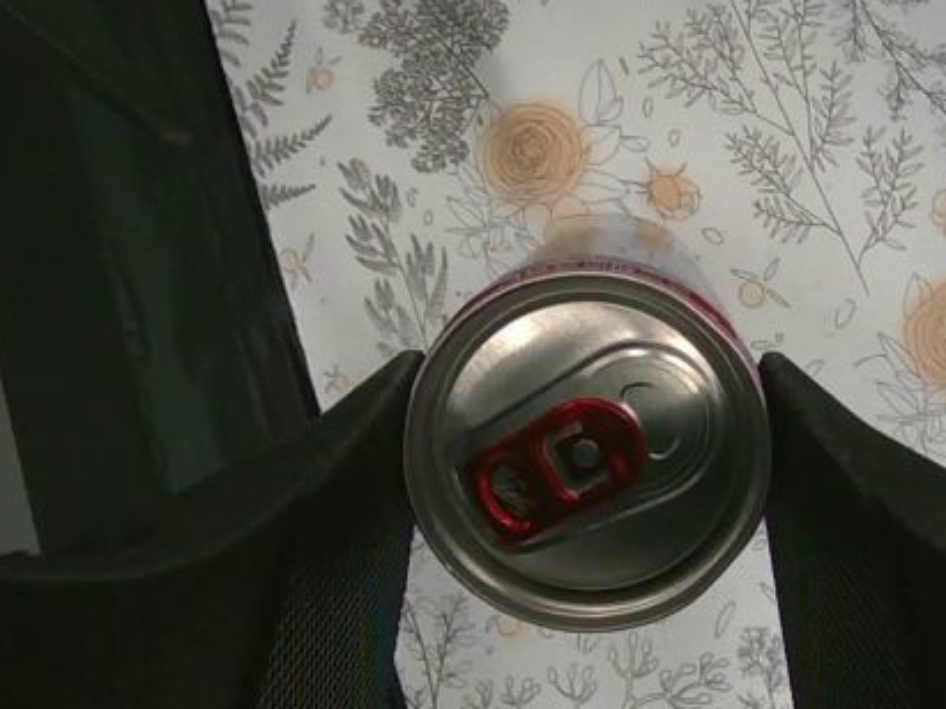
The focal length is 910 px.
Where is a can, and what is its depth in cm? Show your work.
Location: (588, 424)
Edges: (447, 567), (729, 323)
Size in pixels = √((729 − 447)² + (567 − 323)²) = 373 px
True size ≈ 5.2 cm
Distance from the camera = focal length × true size ÷ size in pixels = 910 × 5.2 ÷ 373 = 12.7 cm
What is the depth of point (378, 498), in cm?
11.2
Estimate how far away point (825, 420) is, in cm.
11.1
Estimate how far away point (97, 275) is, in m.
0.359
